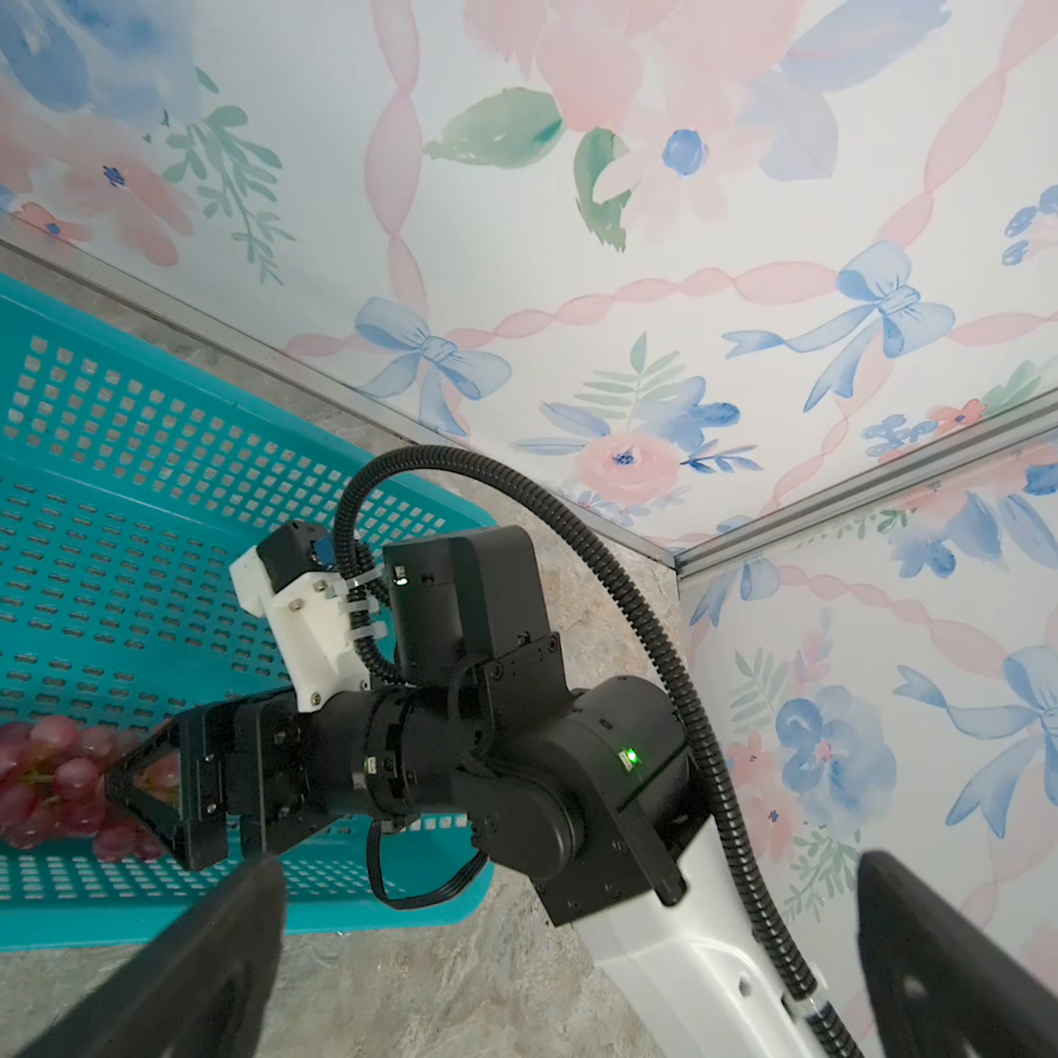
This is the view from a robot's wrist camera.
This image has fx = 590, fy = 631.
* **measured depth of the teal basket:** 341 millimetres
* **the green leaf at (506, 130) measured length:** 79 millimetres
* **the green leaf at (506, 130) z distance from camera:** 383 millimetres
